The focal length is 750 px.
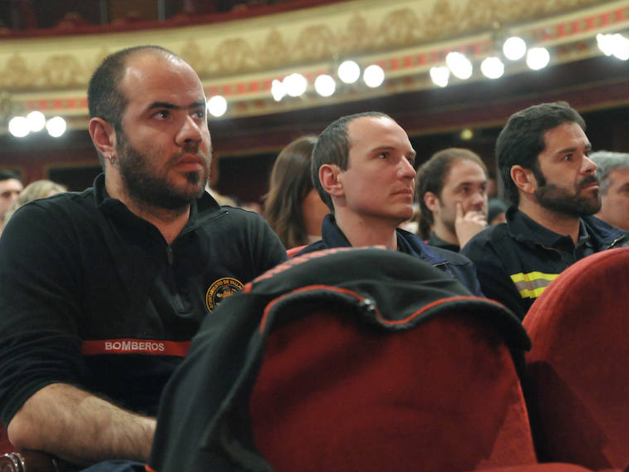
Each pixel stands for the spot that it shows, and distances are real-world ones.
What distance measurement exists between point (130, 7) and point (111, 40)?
51.7 inches

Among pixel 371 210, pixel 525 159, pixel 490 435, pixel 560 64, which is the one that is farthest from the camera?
pixel 560 64

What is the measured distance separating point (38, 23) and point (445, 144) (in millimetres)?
5439

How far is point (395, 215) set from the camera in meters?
1.51

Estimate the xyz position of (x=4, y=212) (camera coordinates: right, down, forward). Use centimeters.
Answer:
(-152, -12, 369)

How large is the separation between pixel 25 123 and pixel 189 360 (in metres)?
8.20

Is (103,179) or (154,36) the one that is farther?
(154,36)

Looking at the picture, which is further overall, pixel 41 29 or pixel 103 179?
pixel 41 29

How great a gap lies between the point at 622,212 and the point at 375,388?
7.27 ft

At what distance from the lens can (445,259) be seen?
1505 mm

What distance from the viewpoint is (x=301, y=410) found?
0.67 meters

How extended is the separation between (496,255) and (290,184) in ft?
2.29

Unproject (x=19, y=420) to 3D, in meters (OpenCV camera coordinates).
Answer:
(-0.39, 0.24, 0.99)

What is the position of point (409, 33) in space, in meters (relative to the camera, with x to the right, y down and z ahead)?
(0.90, -1.92, 7.15)

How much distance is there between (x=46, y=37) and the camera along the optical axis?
850 cm

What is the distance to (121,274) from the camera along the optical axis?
1.16 metres

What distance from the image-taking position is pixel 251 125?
8.49 m

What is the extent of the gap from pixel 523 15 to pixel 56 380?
6.20 meters

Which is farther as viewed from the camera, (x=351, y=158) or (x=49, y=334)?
(x=351, y=158)

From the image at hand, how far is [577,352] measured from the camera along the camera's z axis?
857mm

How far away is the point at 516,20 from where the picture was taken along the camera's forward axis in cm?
650

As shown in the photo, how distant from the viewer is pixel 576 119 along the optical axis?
1878mm

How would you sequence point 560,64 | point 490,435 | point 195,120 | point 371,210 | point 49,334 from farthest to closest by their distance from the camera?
point 560,64
point 371,210
point 195,120
point 49,334
point 490,435
